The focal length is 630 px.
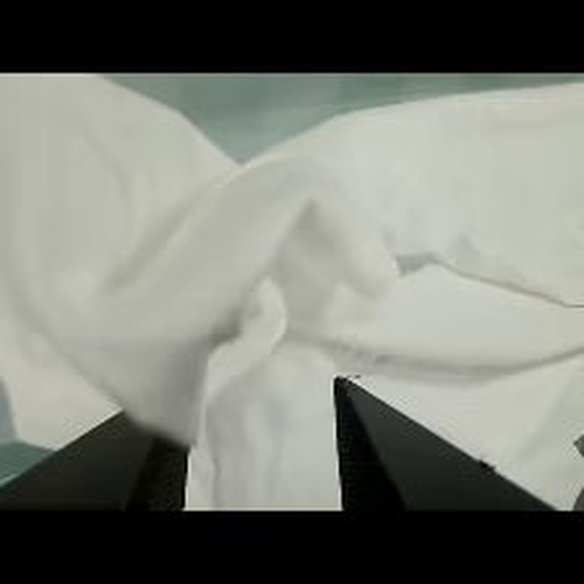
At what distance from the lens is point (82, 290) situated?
23.9cm

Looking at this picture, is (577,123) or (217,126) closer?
(217,126)

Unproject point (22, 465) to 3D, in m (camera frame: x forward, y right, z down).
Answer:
(0.242, -0.096, 0.063)

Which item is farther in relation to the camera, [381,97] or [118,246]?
[381,97]

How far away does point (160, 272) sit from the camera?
25.5 centimetres

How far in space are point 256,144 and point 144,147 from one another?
0.050m

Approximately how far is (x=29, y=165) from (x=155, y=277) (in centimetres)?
6.5

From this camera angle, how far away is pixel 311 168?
0.915 feet

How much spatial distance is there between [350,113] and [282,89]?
0.039 metres

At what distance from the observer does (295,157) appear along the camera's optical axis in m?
0.274

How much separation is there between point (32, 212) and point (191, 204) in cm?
6.3

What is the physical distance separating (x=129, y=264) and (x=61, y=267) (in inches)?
1.06

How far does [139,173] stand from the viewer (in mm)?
238

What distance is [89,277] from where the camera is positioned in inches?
9.42

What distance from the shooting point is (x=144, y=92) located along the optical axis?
0.229 metres

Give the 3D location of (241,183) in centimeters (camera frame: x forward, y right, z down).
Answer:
(26.5, -1.3, -5.0)

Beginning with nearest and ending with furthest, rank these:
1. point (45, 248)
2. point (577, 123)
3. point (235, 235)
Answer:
point (45, 248) → point (235, 235) → point (577, 123)

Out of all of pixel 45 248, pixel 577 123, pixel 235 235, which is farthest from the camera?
pixel 577 123

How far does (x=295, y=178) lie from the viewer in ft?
0.904

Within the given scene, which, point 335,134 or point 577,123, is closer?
point 335,134

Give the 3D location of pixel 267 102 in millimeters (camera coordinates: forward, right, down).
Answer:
(258, -2, -82)

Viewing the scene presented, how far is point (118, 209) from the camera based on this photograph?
0.237m

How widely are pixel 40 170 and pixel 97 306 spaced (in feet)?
0.184
